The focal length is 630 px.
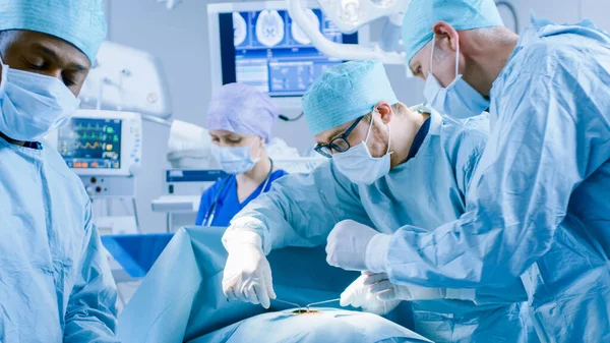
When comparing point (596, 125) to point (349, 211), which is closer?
point (596, 125)

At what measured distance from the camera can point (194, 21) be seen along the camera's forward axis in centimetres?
437

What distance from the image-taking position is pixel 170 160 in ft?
10.7

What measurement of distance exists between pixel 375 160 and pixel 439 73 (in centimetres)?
33

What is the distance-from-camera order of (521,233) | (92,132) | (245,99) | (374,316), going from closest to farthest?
1. (521,233)
2. (374,316)
3. (245,99)
4. (92,132)

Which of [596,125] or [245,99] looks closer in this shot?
[596,125]

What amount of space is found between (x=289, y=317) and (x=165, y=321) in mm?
268

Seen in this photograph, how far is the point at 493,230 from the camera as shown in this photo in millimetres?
994

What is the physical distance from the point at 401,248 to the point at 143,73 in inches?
95.5

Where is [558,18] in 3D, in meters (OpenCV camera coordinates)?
(1.16, -0.70, 2.87)

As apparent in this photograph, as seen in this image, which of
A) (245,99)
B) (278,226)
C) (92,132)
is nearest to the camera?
(278,226)

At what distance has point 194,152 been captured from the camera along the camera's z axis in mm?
3201

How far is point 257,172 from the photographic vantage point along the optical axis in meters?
2.46

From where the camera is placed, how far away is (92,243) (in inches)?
53.5

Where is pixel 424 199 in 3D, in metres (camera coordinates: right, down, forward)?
(0.29, 0.07, 1.50)

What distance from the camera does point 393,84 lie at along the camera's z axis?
13.9 feet

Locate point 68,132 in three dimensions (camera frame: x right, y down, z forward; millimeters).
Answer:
(-1105, -181, 2926)

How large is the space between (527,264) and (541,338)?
26 cm

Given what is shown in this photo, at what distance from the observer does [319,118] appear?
1.63m

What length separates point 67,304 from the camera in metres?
1.26

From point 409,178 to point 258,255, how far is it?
424 mm

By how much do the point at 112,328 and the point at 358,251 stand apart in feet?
1.78
